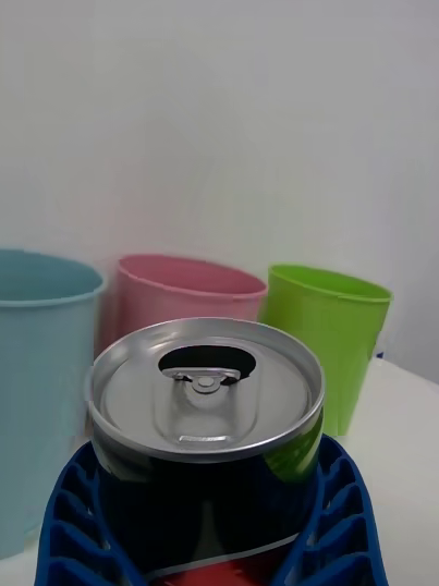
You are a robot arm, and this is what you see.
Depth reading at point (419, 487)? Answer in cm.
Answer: From the viewpoint of this photo, point (419, 487) is 53.5 centimetres away.
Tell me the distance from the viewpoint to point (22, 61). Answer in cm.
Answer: Point (22, 61) has a depth from the camera of 38.6 centimetres.
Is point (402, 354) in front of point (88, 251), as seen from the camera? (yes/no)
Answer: No
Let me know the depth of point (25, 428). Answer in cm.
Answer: In camera coordinates, point (25, 428) has a depth of 31.5 centimetres.
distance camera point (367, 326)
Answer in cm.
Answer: The distance between the lens and point (367, 326) is 51.0 centimetres.
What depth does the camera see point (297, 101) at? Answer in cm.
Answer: Relative to the camera, point (297, 101) sits at a depth of 58.0 centimetres.
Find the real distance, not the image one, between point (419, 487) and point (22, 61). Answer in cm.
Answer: Point (419, 487) and point (22, 61) are 64.4 centimetres apart.
